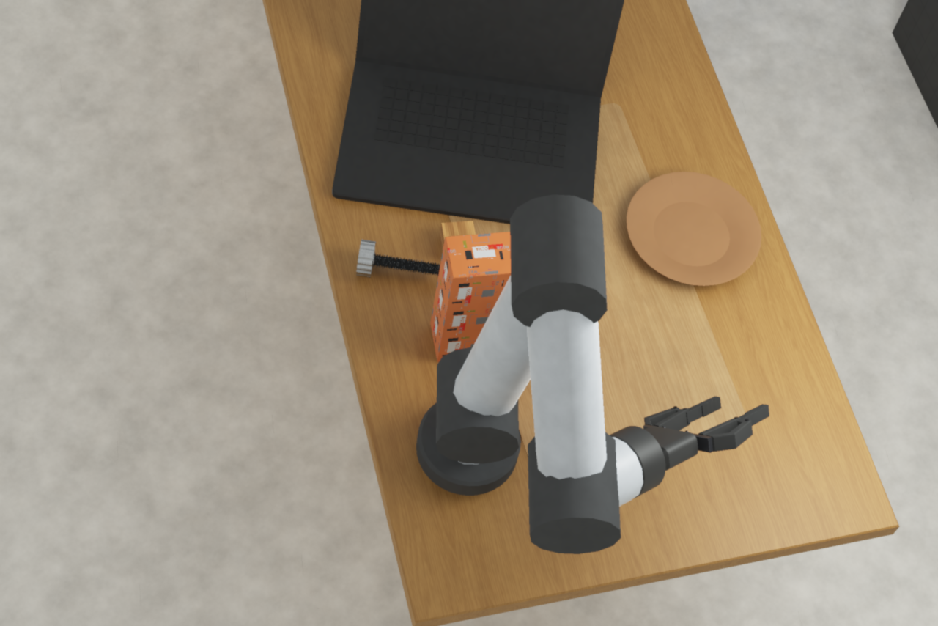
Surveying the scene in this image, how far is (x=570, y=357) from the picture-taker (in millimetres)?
1661

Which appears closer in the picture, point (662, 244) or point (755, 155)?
point (662, 244)

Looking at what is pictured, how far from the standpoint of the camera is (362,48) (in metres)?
2.30

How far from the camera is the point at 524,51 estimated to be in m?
2.28

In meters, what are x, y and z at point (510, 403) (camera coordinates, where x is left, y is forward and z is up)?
(-0.047, 1.861, -0.103)

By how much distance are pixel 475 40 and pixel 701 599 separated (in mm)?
980

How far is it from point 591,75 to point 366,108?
320 millimetres

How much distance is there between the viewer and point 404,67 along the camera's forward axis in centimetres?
231.8

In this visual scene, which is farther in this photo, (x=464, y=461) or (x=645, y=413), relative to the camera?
(x=645, y=413)

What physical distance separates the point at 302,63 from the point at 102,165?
751mm

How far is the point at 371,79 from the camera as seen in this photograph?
230.1 centimetres

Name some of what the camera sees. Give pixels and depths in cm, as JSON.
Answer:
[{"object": "bolt", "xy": [382, 261], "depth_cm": 212.7}, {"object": "laptop", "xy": [475, 103], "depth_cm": 229.9}]

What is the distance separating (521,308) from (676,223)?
0.65 metres

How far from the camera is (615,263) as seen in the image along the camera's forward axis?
7.215 feet

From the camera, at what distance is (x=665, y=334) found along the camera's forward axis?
2.15 meters

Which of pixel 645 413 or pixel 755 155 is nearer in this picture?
pixel 645 413

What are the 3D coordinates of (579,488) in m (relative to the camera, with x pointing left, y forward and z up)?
(-0.114, 1.696, -0.182)

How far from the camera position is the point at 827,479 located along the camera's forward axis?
2066 mm
